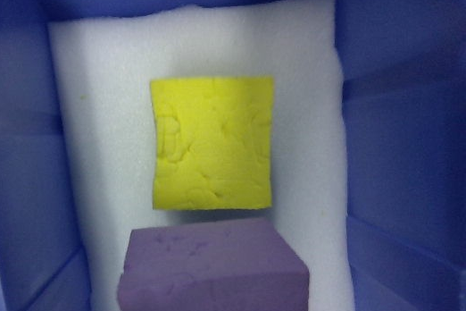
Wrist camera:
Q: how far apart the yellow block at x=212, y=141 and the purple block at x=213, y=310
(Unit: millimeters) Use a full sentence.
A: The yellow block at x=212, y=141 and the purple block at x=213, y=310 are 97 millimeters apart.
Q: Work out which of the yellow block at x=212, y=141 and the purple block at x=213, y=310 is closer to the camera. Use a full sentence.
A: Measured from the camera, the closer of the yellow block at x=212, y=141 and the purple block at x=213, y=310 is the purple block.
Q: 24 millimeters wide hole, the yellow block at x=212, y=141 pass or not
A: No
